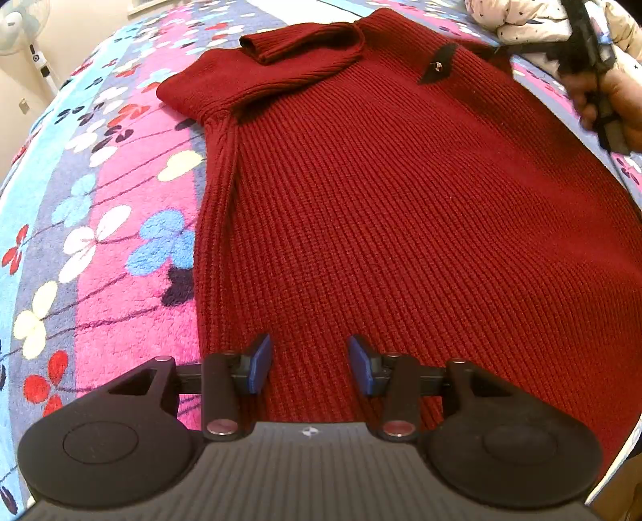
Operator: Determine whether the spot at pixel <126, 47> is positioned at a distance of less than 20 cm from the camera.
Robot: No.
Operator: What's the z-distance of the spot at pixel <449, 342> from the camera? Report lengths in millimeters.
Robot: 143 mm.
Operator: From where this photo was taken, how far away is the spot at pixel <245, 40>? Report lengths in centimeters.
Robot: 31.3 cm.
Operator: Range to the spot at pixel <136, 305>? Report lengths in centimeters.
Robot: 17.8 cm.
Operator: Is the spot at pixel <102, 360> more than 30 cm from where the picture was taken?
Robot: No.
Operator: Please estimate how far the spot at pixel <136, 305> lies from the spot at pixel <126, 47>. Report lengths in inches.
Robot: 34.4 in.
